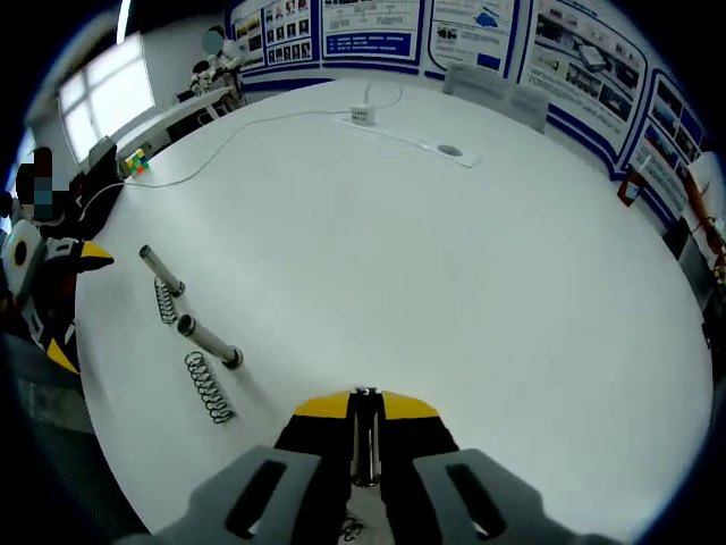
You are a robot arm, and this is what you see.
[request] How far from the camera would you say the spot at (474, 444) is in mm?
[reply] 113mm
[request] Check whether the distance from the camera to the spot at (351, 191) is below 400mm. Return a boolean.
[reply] true
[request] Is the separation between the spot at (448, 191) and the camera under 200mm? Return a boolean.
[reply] false
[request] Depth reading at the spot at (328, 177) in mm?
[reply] 259mm
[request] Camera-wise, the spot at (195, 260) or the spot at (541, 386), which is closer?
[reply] the spot at (541, 386)
